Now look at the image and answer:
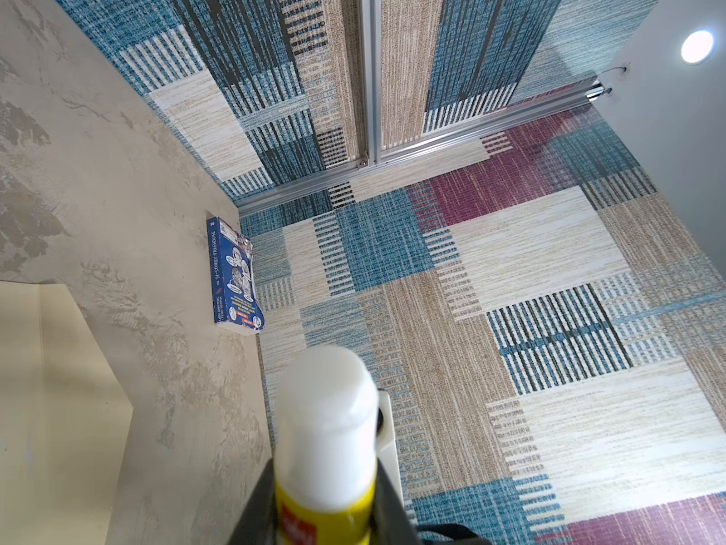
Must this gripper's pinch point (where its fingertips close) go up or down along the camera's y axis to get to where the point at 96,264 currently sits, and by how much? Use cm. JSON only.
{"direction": "up", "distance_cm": 5.6}

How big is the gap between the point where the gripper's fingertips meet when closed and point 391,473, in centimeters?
13.5

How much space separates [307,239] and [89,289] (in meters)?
0.539

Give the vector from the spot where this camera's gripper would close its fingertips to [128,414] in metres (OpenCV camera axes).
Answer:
(-0.216, 0.083, 0.180)

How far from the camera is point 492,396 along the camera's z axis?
0.654 m

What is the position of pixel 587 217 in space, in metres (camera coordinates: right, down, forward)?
(0.486, -0.114, 0.736)

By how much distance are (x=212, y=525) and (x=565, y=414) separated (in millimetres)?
630

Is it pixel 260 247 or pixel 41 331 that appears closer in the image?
pixel 41 331

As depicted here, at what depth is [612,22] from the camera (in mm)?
651

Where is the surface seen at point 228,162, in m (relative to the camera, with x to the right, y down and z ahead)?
(-0.310, -0.236, 0.657)

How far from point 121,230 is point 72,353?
0.484ft

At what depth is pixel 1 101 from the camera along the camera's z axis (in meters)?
0.214

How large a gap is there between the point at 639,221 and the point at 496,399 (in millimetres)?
468

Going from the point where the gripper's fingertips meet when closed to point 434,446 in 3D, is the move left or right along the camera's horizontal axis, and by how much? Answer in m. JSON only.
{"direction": "right", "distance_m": 0.150}

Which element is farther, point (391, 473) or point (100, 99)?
point (100, 99)

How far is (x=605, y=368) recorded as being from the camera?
656mm

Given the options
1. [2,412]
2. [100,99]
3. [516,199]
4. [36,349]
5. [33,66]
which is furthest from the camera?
[516,199]

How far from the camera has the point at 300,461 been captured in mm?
65

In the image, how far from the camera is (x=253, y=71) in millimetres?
500

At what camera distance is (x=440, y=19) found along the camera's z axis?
1.729 ft

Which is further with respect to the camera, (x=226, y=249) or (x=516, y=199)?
(x=516, y=199)

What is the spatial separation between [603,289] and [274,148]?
29.58 inches

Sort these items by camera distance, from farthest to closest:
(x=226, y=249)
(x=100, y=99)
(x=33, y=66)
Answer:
(x=226, y=249)
(x=100, y=99)
(x=33, y=66)

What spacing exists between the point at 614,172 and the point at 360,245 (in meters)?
0.590

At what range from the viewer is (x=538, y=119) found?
0.819 meters

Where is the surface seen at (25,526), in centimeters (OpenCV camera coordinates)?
(-21.9, 15.5, 17.5)

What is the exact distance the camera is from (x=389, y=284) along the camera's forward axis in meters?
0.731
